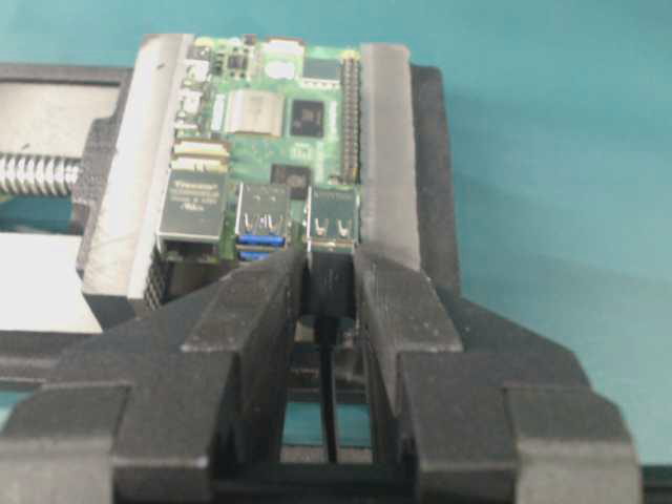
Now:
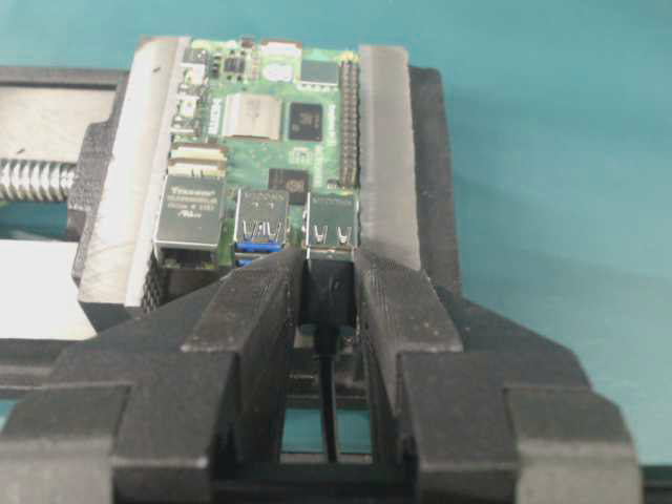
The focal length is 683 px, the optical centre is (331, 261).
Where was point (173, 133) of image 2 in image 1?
[177, 129]
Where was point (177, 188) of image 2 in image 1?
[180, 182]
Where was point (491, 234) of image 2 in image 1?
[491, 232]
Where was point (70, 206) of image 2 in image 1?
[75, 200]
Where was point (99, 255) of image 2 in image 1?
[102, 248]
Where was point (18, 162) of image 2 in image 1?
[23, 157]
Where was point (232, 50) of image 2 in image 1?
[235, 48]
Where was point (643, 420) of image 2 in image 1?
[639, 416]
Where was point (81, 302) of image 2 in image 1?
[84, 294]
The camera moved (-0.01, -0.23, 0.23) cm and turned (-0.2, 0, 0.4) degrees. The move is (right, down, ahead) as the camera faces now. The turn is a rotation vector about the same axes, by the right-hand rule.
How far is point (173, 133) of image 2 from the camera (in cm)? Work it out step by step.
Same point in image 1: (177, 129)
Lens distortion: small
Without the rotation = (177, 129) rotated by (0.2, 0, -0.4) degrees = (176, 128)
Parallax in y = 128 − 133 = -5 px, too small to triangulate
Estimated depth ≈ 20.2 cm
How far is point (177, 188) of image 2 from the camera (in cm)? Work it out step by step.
Same point in image 1: (180, 182)
Lens distortion: small
Without the rotation = (180, 182) rotated by (0.2, 0, -0.4) degrees = (179, 181)
Parallax in y = 181 − 188 = -7 px, too small to triangulate
Estimated depth ≈ 17.7 cm
